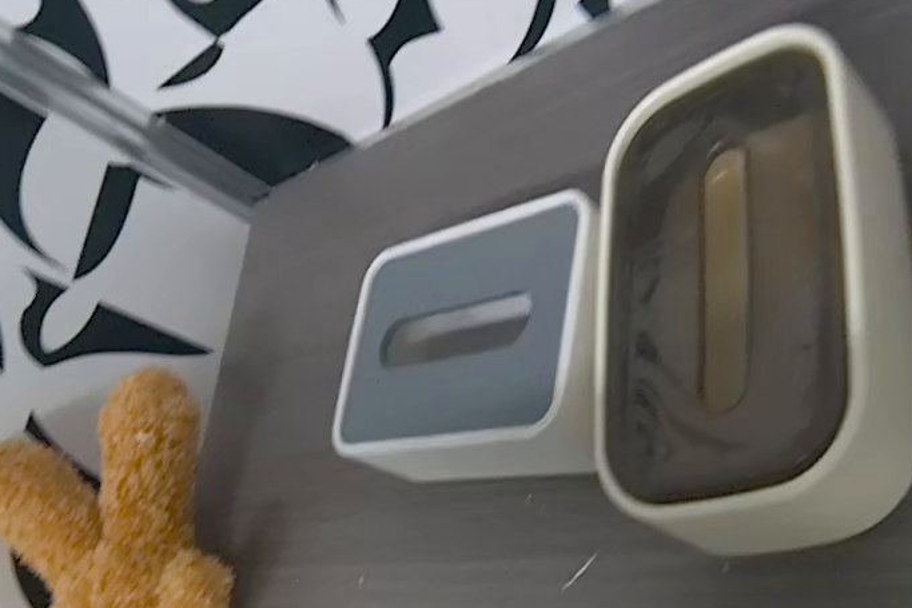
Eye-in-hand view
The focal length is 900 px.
[INFO] length (the dark lid at (x=725, y=259)): 18 cm
[INFO] the dark lid at (x=725, y=259) depth estimate: 37 cm
